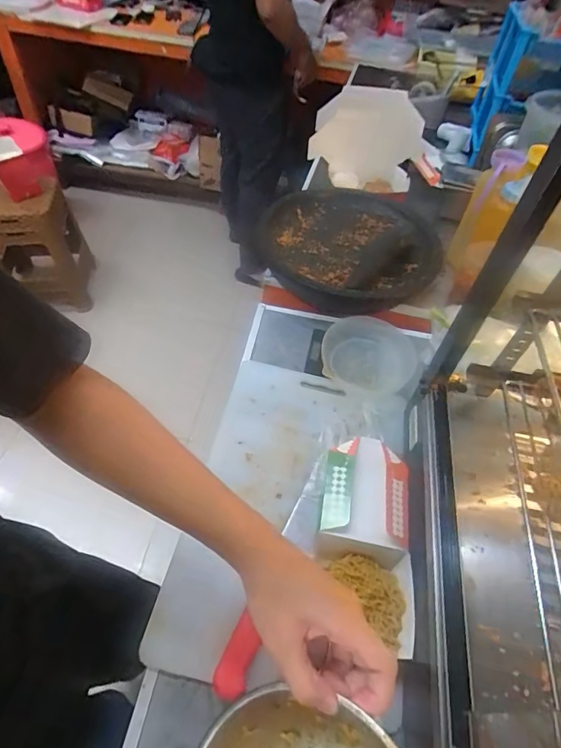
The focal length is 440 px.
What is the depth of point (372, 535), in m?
0.505
